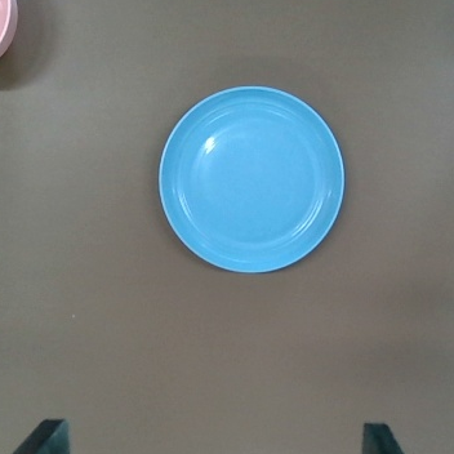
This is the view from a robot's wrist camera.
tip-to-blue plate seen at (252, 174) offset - right by 1.3 cm, up by 10.1 cm, forward by 40.4 cm
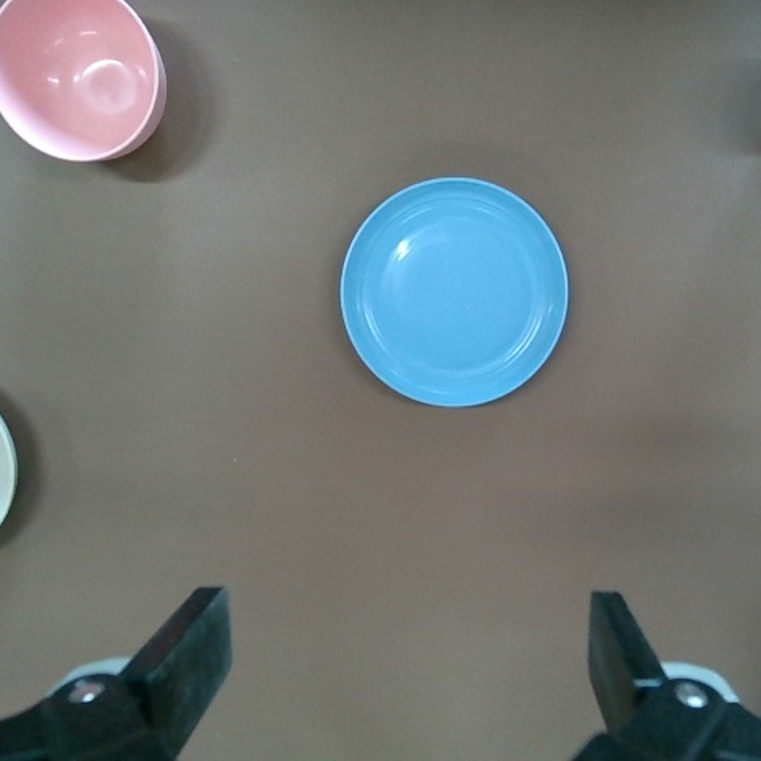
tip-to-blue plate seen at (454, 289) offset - right by 1.3 cm, up by 9.8 cm, forward by 40.4 cm
